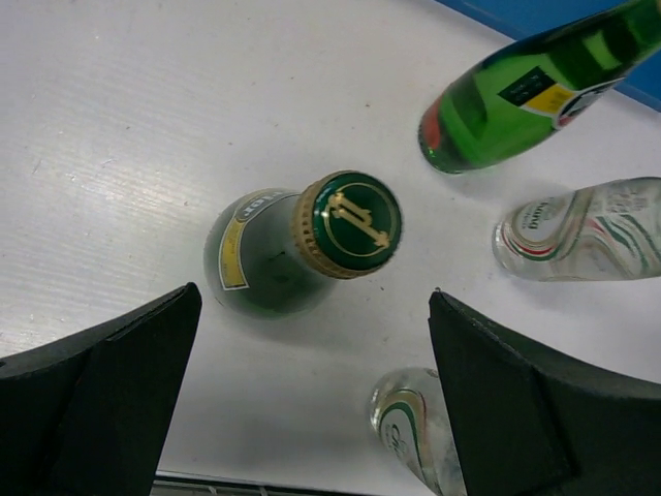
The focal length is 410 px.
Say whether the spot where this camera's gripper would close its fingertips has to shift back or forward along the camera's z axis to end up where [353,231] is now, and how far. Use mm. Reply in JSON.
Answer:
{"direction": "back", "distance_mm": 48}

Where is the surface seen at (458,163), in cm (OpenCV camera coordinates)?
(9.7, -6.5, 30.3)

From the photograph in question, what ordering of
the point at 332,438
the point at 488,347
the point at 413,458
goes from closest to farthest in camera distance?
the point at 488,347, the point at 413,458, the point at 332,438

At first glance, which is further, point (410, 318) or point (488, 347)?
point (410, 318)

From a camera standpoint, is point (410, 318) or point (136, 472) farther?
point (410, 318)

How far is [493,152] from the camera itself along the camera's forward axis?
272 mm

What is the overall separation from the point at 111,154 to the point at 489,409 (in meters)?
0.26

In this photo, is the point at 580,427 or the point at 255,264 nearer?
the point at 580,427

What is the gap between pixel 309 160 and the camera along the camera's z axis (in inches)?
11.64

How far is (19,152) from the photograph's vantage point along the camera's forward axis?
0.782 feet

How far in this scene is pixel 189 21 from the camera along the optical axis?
0.28 metres

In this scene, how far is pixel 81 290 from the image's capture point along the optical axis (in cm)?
24.3

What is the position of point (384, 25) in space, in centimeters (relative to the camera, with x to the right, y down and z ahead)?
(4.5, -18.3, 32.5)

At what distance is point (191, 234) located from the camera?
266 millimetres

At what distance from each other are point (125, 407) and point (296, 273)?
63mm

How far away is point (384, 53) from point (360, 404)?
273mm

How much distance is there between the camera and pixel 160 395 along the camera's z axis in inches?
4.63

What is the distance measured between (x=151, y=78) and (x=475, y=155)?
0.741ft

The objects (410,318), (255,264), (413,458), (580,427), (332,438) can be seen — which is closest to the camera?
(580,427)

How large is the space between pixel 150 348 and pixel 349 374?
0.667 feet

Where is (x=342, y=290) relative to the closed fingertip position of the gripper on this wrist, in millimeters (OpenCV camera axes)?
(16, 12, 147)

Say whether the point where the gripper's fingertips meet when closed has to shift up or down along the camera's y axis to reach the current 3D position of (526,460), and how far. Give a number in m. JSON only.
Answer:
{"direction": "down", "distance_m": 0.022}

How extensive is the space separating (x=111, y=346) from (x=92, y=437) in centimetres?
1.9

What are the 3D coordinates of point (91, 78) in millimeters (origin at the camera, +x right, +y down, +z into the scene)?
(-151, -110, 254)

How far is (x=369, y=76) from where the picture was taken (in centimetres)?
31.7

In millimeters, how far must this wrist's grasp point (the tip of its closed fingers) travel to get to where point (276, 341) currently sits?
139

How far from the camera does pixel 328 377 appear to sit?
0.29 m
